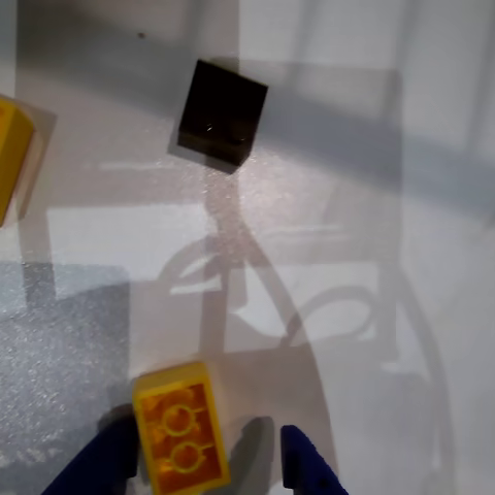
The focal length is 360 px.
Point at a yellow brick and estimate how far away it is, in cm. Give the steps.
Location: (179, 428)
Endpoints: (140, 439), (217, 423)
Apparent span = sqrt((217 - 140)^2 + (439 - 423)^2) = 79 px
Physical span ≈ 1.8 cm
Distance from the camera = focal length * physical span / apparent span = 360 * 1.8 / 79 = 8.2 cm
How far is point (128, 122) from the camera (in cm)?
9.3
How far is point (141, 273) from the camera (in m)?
0.095
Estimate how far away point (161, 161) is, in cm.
9.5
